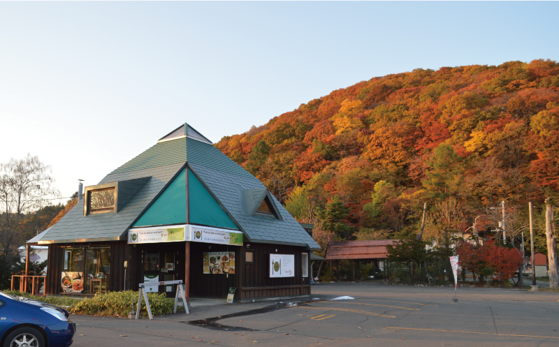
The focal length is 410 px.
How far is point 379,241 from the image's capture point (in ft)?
118

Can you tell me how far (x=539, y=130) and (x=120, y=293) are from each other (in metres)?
43.7

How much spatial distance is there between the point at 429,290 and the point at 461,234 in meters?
17.5

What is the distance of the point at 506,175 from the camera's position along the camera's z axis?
4125cm

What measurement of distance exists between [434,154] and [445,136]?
5.45 metres

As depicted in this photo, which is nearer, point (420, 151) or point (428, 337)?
point (428, 337)

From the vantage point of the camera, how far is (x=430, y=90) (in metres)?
64.6

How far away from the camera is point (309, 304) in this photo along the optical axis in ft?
54.0

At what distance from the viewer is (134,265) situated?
53.5ft

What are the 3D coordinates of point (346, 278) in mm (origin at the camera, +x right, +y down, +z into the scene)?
(6431, 10101, 39719)

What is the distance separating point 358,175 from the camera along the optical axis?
5091 cm

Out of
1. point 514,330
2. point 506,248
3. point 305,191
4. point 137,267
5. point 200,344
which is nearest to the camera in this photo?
point 200,344

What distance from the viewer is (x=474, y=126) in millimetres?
48406

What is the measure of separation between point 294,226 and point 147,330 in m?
11.2

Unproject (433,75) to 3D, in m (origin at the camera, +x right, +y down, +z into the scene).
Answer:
(29.77, -18.90, 79.62)

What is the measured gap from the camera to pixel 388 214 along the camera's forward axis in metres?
46.5

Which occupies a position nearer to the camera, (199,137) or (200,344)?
(200,344)

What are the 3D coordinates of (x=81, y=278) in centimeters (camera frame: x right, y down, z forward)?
(-822, 435, 1711)

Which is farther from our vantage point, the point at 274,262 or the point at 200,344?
the point at 274,262

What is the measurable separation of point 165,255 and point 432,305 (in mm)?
11384

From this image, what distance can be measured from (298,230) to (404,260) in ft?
51.2

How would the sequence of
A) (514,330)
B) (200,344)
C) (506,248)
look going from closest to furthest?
(200,344), (514,330), (506,248)

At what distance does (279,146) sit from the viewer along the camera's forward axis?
6850 cm
